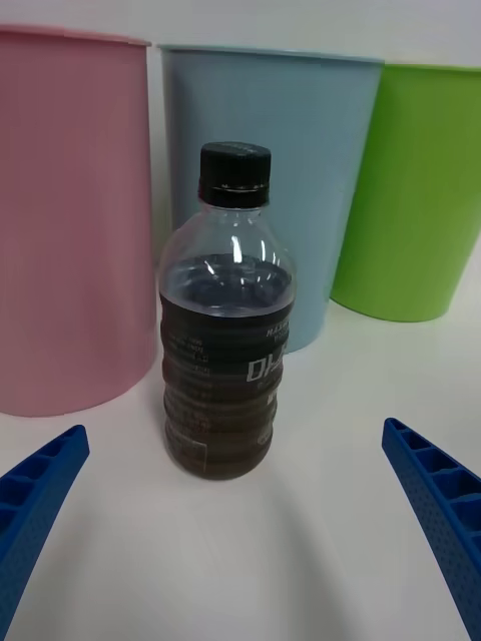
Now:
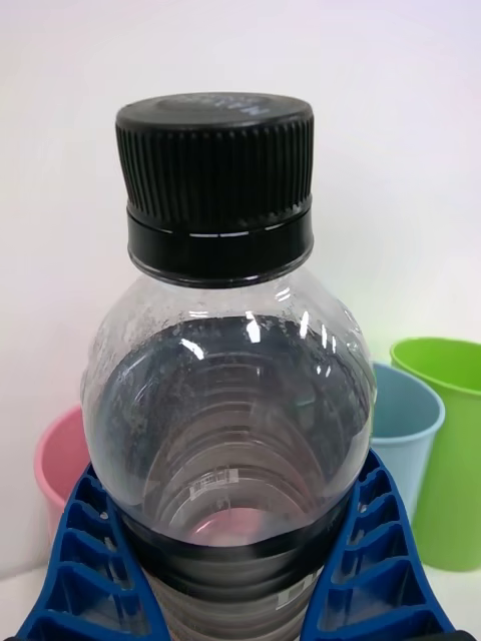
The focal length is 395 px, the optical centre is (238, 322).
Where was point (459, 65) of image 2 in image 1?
out of view
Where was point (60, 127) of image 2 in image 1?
out of view
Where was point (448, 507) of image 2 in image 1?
[399, 241]
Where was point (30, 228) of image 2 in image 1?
out of view
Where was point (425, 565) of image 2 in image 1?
[369, 316]
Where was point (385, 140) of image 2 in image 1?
out of view
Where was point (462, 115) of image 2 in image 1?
out of view
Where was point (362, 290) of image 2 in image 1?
out of view
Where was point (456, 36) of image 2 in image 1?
out of view
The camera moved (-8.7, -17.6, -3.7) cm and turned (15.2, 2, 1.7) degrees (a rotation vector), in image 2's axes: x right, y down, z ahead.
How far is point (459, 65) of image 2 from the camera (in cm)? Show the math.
In image 1: out of view, so can't triangulate
Estimated depth ≈ 43.6 cm
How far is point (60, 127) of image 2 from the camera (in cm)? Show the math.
In image 1: out of view, so can't triangulate
Estimated depth ≈ 31.1 cm
